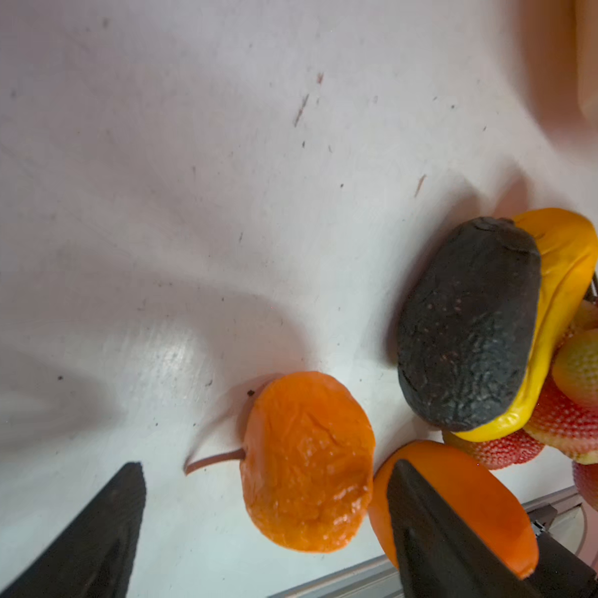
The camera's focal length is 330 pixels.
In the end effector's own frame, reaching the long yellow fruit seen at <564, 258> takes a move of 0.138m right, 0.034m up and 0.077m forward.
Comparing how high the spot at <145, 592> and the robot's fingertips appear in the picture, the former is lower.
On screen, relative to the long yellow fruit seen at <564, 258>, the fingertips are lower.
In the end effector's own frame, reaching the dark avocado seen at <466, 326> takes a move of 0.082m right, 0.019m up and 0.049m forward.
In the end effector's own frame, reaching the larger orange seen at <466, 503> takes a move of 0.105m right, 0.075m down and 0.043m forward.
